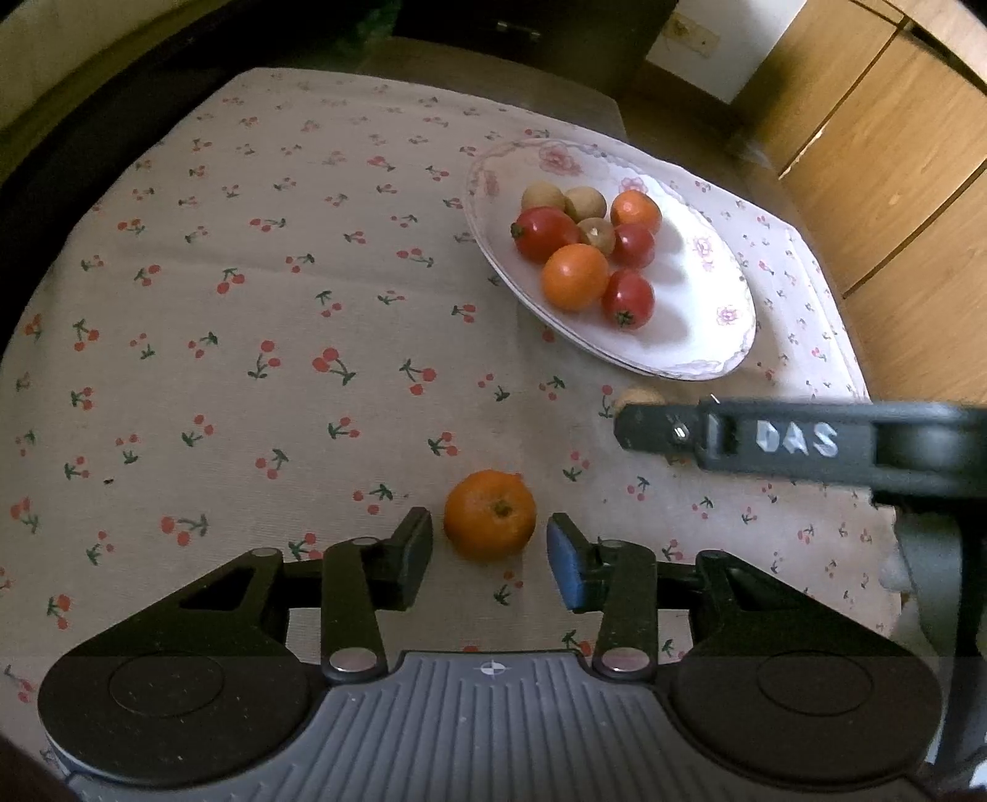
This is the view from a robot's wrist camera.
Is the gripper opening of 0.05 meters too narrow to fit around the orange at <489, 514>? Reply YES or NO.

NO

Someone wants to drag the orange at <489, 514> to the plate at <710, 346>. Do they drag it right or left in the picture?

Right

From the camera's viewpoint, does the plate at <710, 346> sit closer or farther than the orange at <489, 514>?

Farther

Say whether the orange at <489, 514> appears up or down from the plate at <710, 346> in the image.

Down

